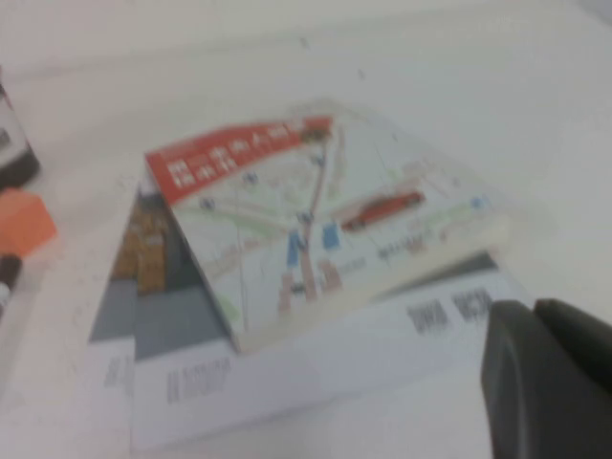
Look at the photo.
Pixel (459, 143) or pixel (324, 331): which one is farther away from the camera?
pixel (459, 143)

dist pixel (184, 276) to pixel (459, 143)?
0.244 m

Report the depth value at pixel (105, 31).
0.749 m

Checking: how far is pixel (372, 193) from my camera right now?
0.391 m

How far is it from pixel (258, 175) over to pixel (367, 192)?
0.091 m

need distance pixel (105, 31) to pixel (324, 331)
0.594 m

Is the gap between the camera and pixel (367, 192) smaller than 0.9 m? Answer yes or no.
yes

